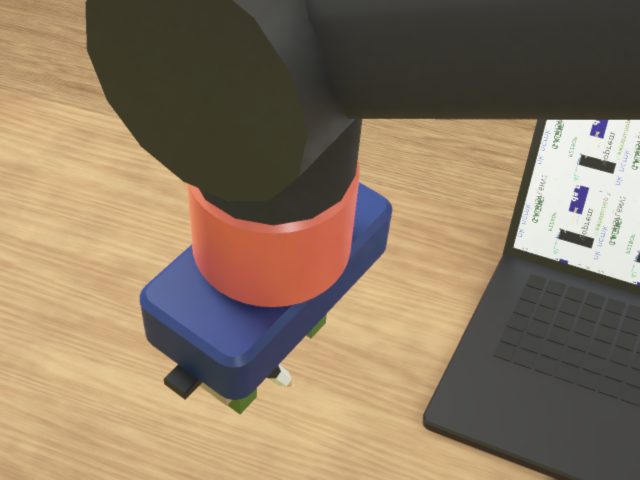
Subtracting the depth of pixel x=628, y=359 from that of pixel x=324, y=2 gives -568 mm.
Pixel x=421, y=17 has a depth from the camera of 255 mm.
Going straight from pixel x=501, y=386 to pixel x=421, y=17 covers 615 mm.
